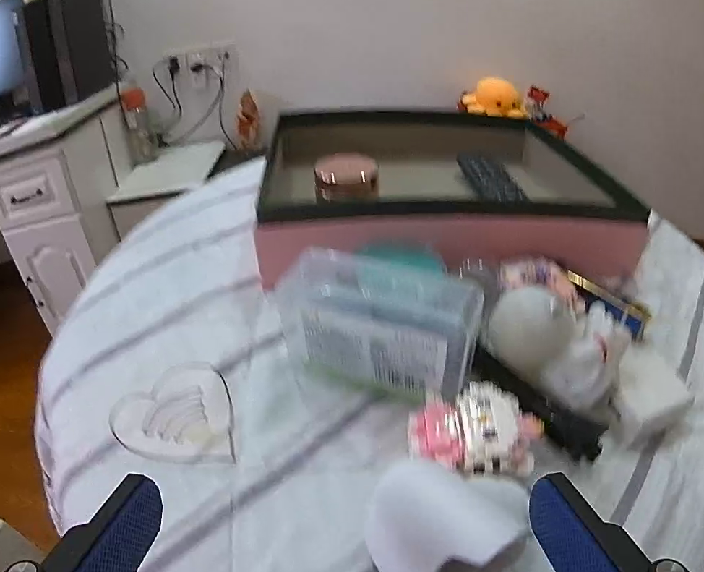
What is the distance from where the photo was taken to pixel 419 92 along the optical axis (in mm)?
1419

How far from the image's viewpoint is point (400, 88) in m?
1.409

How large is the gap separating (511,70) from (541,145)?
3.873ft

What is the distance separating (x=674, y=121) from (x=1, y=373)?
2.783 meters

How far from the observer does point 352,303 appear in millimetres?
193

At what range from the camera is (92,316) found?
0.265 m

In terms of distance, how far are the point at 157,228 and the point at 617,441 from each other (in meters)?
0.372

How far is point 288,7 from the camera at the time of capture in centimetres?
122.0

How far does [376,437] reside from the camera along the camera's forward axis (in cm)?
19.1

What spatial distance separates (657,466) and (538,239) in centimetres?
16.4

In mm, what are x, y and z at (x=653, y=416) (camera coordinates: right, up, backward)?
(149, -58, -175)

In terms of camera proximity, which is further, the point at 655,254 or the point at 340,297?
the point at 655,254

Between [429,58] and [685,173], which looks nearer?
[429,58]

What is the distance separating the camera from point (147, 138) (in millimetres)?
1310

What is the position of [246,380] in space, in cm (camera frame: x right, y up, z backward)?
(-5.4, -4.7, -21.9)

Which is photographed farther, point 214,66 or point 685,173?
point 685,173

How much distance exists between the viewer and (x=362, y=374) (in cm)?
20.7

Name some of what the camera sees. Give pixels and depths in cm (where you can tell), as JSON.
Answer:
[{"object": "clear heart-shaped dish", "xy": [176, 416]}, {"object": "clear plastic case", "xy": [381, 329]}, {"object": "round pink tin", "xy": [347, 177], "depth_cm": 29.6}, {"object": "pink brick toy", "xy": [472, 427], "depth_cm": 17.1}]
